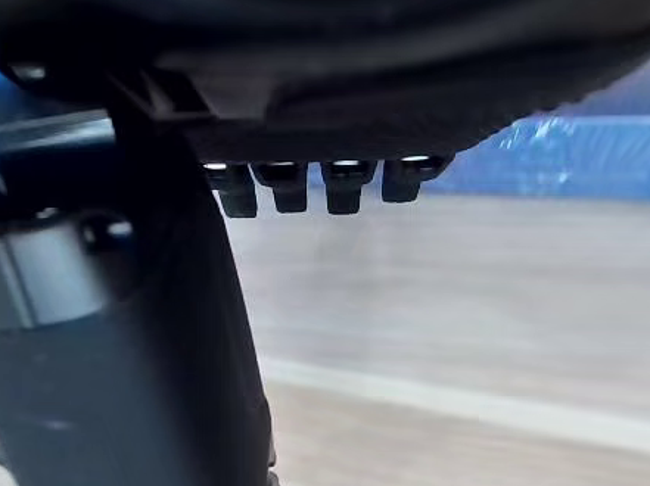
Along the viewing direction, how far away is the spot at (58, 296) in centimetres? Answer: Looks like 4.6 centimetres.
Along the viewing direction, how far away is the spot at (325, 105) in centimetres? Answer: Looks like 5.6 centimetres.
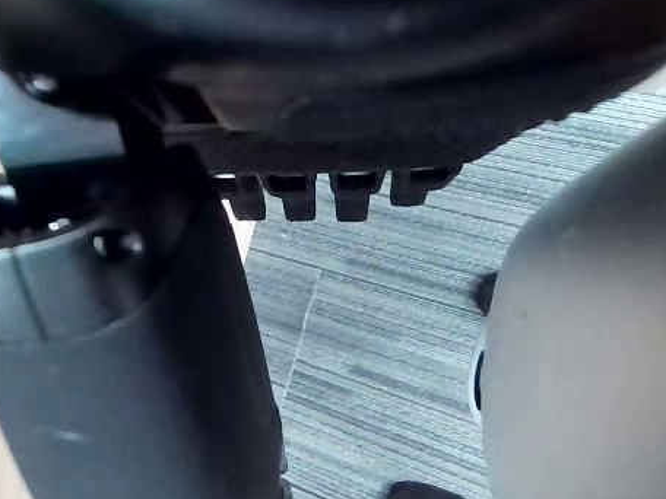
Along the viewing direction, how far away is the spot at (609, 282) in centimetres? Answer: Looks like 10.4 centimetres.
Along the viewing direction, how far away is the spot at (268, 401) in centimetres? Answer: Looks like 8.1 centimetres.
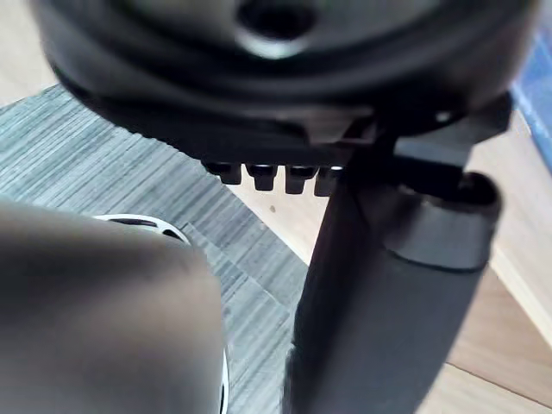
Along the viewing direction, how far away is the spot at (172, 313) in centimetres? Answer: Looks like 7.6 centimetres.
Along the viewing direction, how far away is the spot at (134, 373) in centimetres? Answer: Looks like 6.2 centimetres.
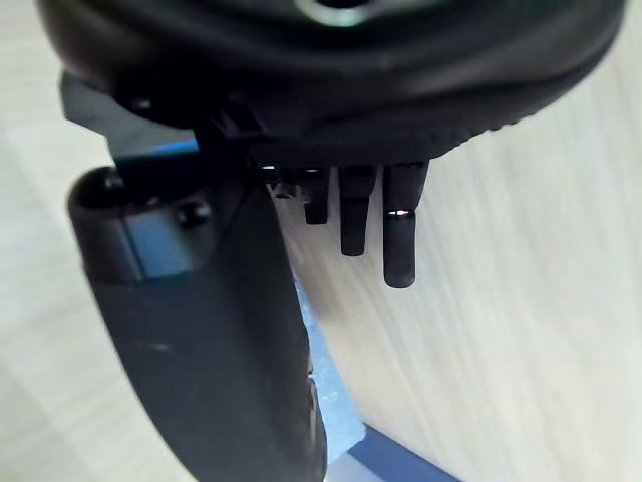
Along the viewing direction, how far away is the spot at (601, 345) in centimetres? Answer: Looks like 11.4 centimetres.
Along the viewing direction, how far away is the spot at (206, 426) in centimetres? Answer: Looks like 6.0 centimetres.
